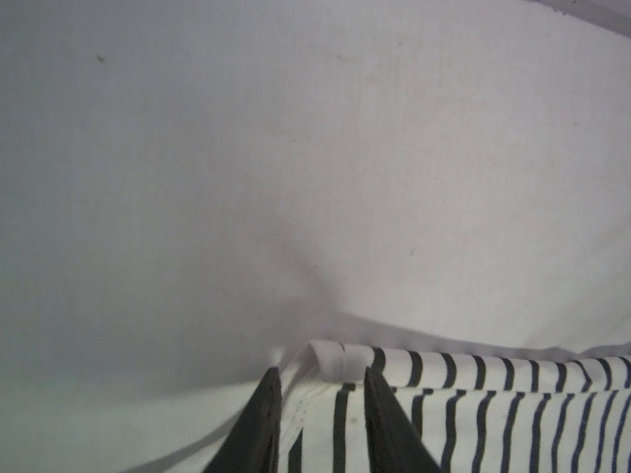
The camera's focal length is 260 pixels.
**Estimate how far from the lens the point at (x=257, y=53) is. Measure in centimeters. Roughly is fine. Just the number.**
9

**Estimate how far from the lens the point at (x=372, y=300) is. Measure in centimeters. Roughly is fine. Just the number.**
11

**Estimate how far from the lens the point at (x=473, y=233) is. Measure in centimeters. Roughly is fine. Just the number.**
12

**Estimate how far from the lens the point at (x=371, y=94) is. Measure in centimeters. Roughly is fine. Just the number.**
10

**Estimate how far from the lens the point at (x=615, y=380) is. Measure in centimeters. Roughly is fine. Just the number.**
15

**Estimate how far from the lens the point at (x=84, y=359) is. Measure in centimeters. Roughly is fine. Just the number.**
9

